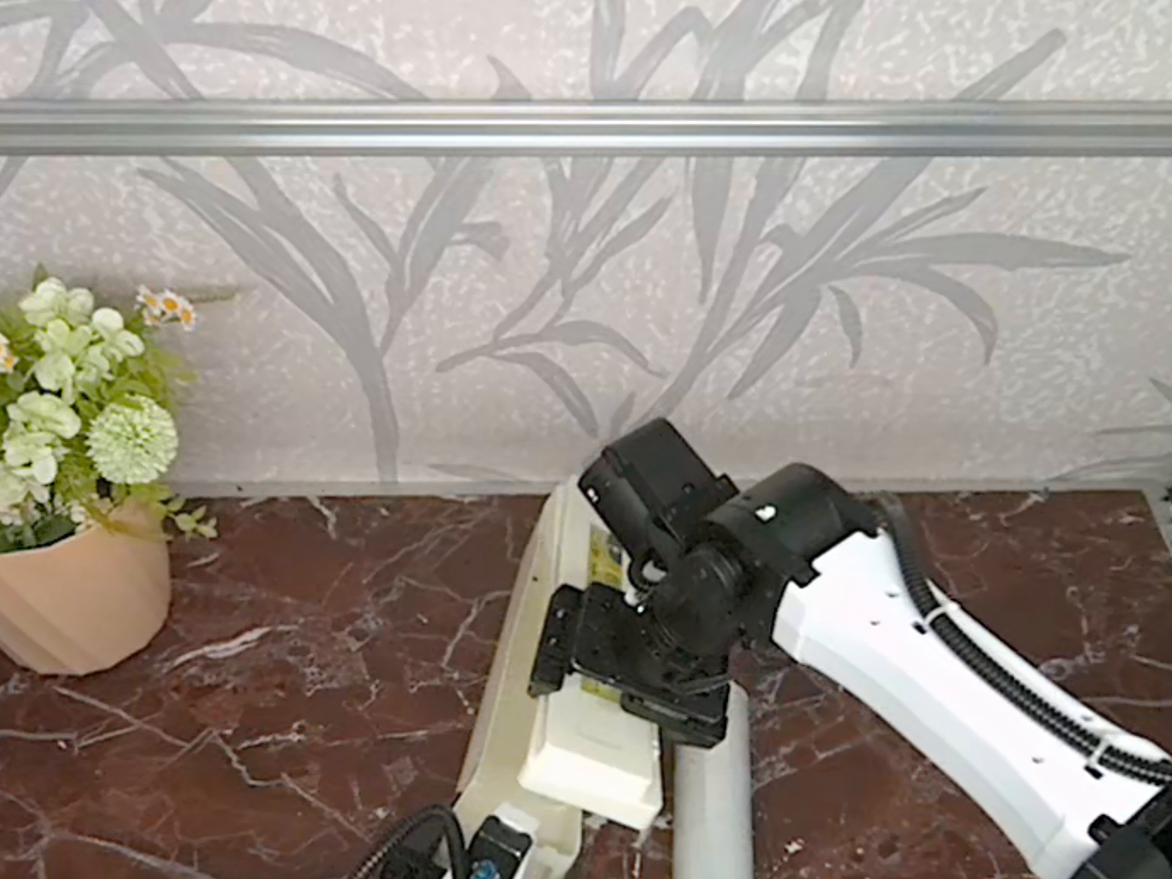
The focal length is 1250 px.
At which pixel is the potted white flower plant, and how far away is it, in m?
(34, 473), 0.881 m
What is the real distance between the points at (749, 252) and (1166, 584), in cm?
49.9
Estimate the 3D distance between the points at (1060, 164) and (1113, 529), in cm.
37.0
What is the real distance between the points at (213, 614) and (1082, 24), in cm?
85.4
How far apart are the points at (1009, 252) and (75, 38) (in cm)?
77.3
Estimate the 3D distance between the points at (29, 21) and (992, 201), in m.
0.769
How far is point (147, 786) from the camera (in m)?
1.022
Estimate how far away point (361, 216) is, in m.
1.046
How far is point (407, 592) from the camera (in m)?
1.153
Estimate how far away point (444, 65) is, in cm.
94.9
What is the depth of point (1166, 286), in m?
1.110
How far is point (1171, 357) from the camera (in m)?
1.166
